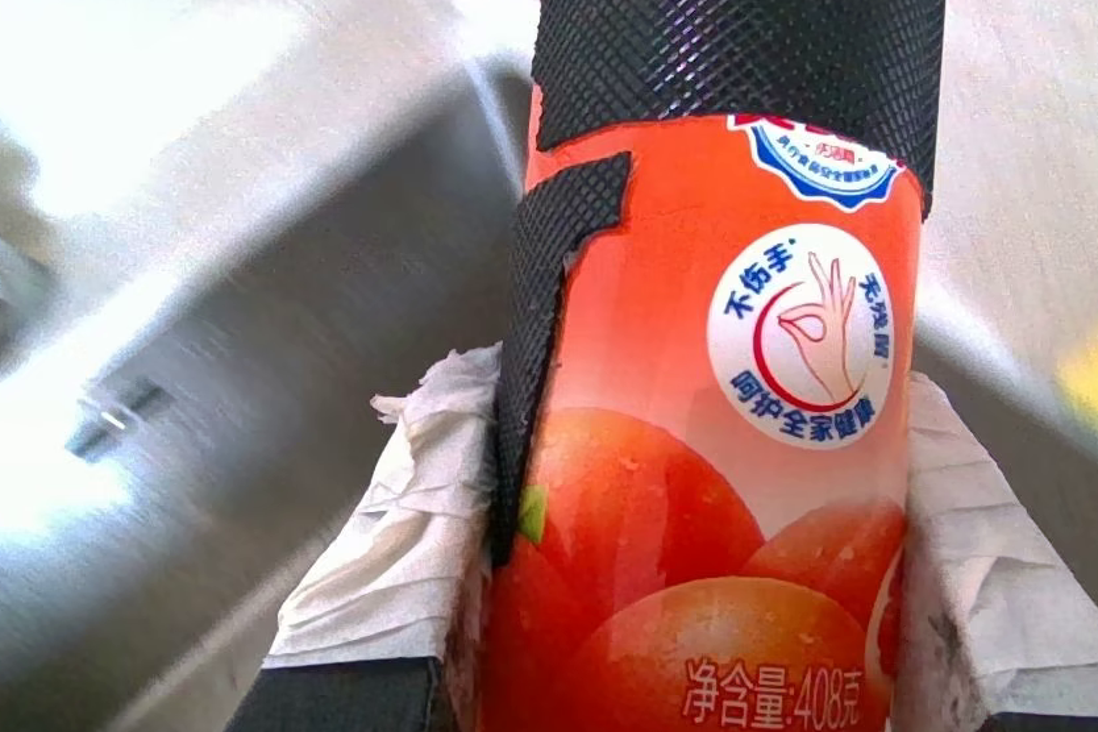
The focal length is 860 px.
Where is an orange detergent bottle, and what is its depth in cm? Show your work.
Position in the image: (687, 669)
Edge pixels: (525, 473), (903, 502)
Size in the image = sqrt((903 - 525)^2 + (502 - 473)^2) = 379 px
Actual size: about 4.3 cm
Distance from the camera = focal length * actual size / size in the image = 860 * 4.3 / 379 = 9.8 cm
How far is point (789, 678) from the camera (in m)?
0.091
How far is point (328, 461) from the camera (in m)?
0.478
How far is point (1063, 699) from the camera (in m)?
0.078
